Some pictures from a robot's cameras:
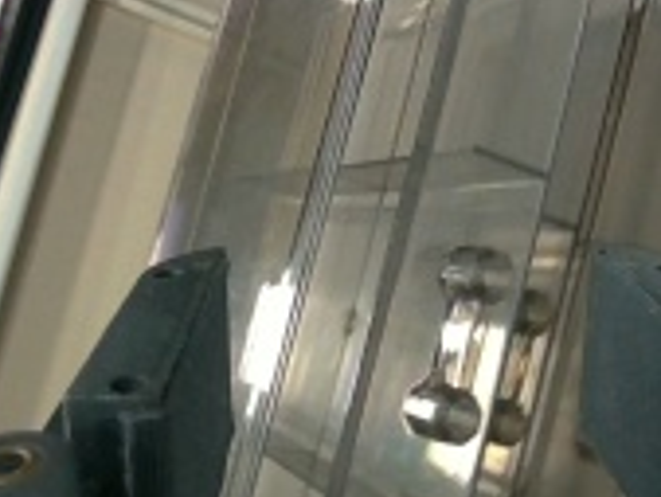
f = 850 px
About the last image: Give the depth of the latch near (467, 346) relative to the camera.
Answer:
I'd estimate 16.1 cm.
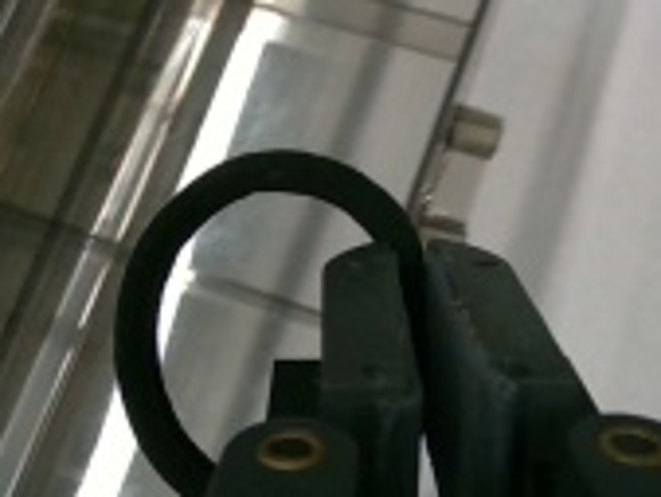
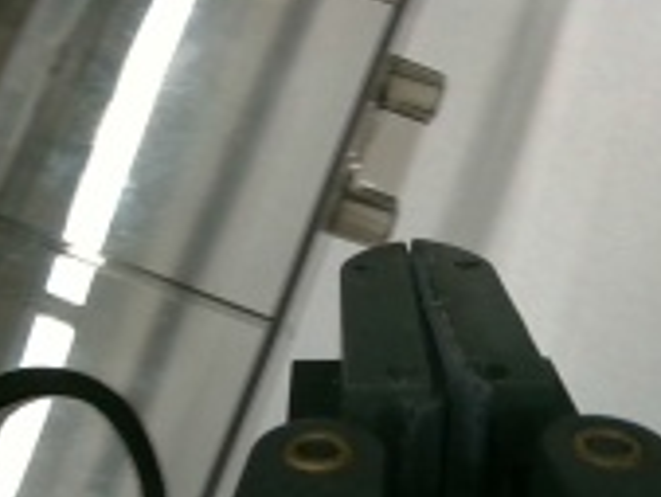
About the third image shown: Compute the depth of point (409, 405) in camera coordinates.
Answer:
Estimated at 8.0 cm.
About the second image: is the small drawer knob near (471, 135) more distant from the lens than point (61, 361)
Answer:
no
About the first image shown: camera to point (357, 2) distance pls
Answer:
It's roughly 18.3 cm from the lens.
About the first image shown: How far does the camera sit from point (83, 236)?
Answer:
The depth is 143.0 cm.
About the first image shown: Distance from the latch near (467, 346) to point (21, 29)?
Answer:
I get 93.2 cm.
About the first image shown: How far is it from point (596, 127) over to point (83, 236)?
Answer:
Just about 131.5 cm.
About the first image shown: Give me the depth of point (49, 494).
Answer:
Close to 6.5 cm.
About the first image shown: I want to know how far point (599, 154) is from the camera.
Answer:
I'd estimate 20.5 cm.
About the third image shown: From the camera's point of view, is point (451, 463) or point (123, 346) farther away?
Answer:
Point (123, 346) is more distant.
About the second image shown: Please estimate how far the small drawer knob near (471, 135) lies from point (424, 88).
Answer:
roughly 9.9 cm
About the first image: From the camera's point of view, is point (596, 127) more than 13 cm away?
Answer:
yes
